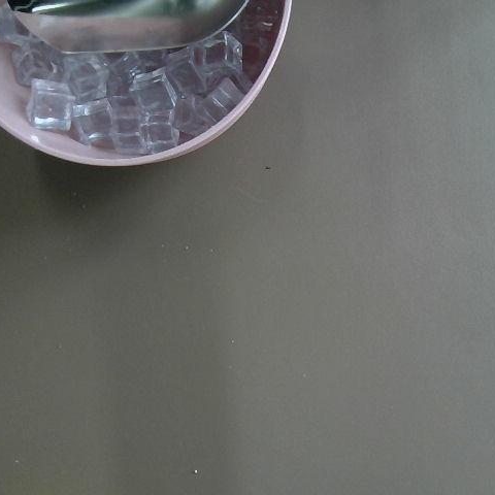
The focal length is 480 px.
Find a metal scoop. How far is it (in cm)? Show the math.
Location: (69, 25)
Edge pixels: (26, 26), (226, 26)
Apparent span = 226 - 26 = 200 px
Actual span ≈ 11.9 cm
Depth = focal length × actual span / apparent span = 480 × 11.9 / 200 = 28.6 cm
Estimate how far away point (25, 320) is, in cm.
36.3
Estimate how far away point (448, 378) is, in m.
0.36
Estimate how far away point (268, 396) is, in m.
0.36
